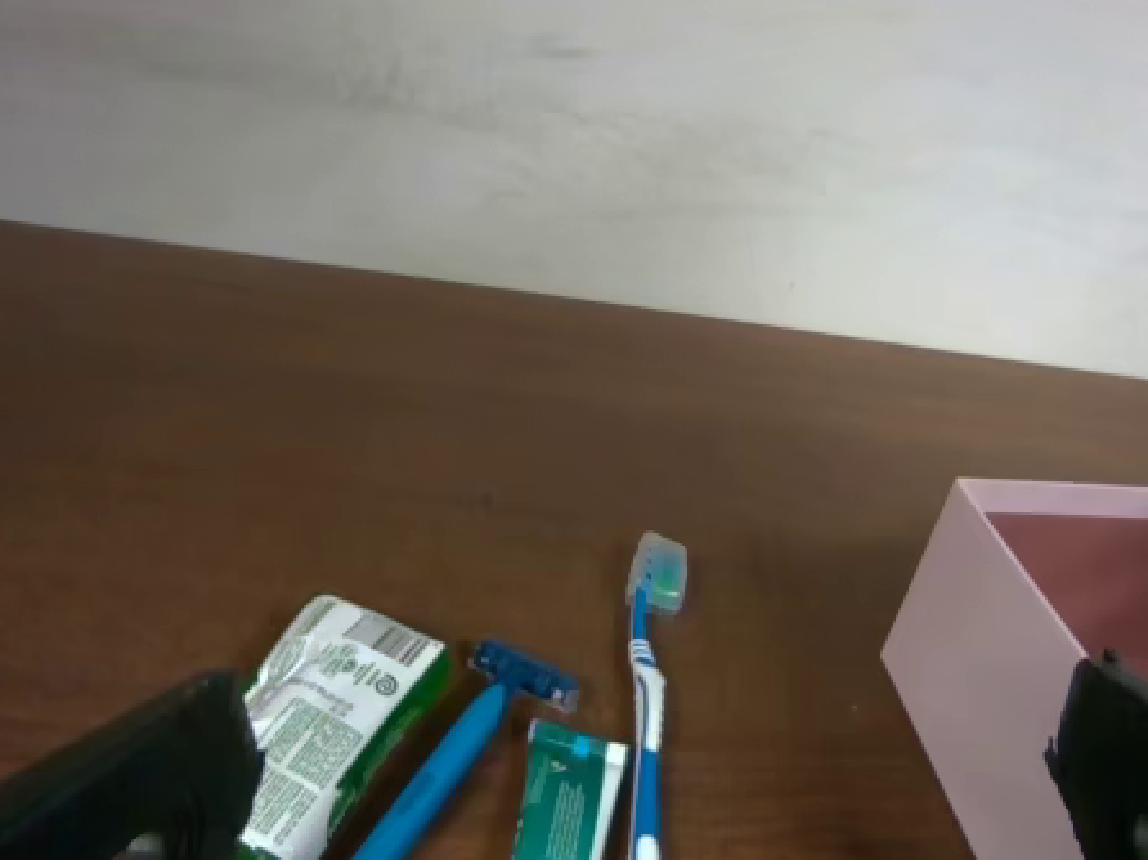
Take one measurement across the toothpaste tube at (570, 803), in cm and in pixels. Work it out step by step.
True span ≈ 2.7 cm
Endpoints: (525, 797), (612, 809)
Apparent span = √((612 - 525)² + (809 - 797)²) = 88 px
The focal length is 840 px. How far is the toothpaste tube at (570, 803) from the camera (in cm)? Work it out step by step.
Distance = focal length · true span / apparent span = 840 · 2.7 / 88 = 25.8 cm
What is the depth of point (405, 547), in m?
0.36
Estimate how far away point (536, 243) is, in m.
0.61
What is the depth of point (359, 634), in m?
0.27
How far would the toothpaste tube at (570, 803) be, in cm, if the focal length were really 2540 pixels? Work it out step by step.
Distance = focal length · true span / apparent span = 2540 · 2.7 / 88 = 77.9 cm
